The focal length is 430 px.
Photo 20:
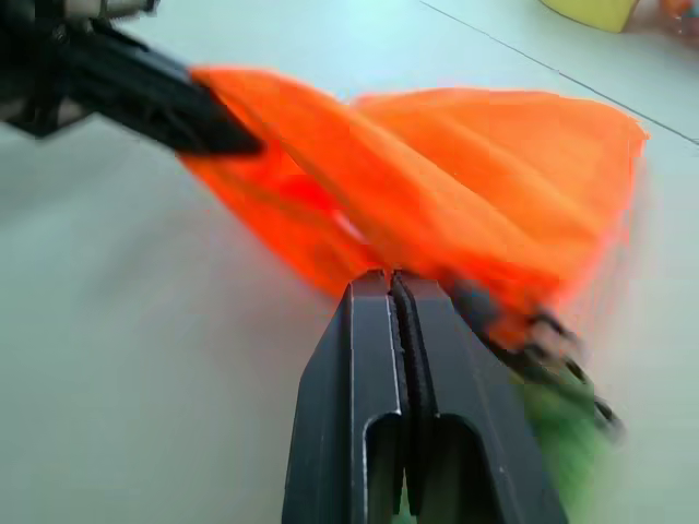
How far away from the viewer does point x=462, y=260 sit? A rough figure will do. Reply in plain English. Close to 109 millimeters.
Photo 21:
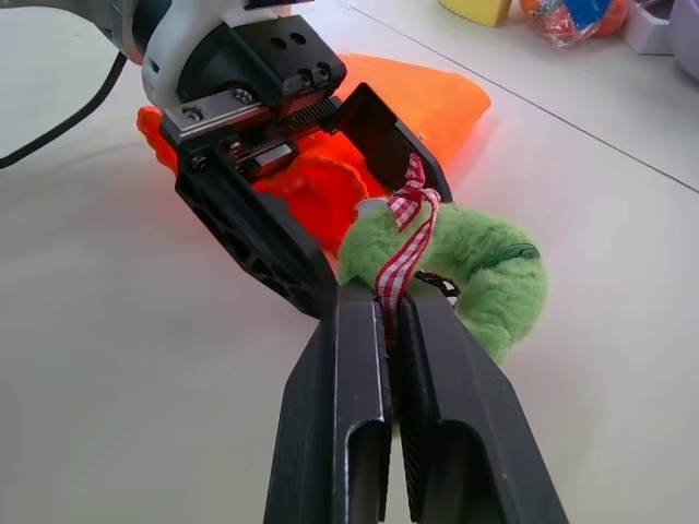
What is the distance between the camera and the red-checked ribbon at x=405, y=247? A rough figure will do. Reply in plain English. It's roughly 94 millimeters from the lens.
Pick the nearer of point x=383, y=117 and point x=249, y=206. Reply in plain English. It looks like point x=249, y=206 is nearer.
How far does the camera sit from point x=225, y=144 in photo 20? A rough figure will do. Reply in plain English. The depth is 153 millimeters.
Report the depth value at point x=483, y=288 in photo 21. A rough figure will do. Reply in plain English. That's 108 millimeters.
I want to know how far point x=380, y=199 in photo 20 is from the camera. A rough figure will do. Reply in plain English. Roughly 120 millimeters.
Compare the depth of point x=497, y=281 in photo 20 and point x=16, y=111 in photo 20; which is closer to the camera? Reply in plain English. Point x=497, y=281 in photo 20 is the nearer one.
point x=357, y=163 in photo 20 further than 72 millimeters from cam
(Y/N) Y
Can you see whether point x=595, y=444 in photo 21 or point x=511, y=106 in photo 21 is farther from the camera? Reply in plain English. Point x=511, y=106 in photo 21 is farther.
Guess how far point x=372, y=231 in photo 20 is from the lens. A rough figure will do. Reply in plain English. Roughly 120 millimeters.
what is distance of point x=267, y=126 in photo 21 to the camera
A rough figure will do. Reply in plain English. Depth: 160 millimeters.
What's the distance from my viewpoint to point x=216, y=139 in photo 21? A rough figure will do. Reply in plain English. Depth: 140 millimeters.
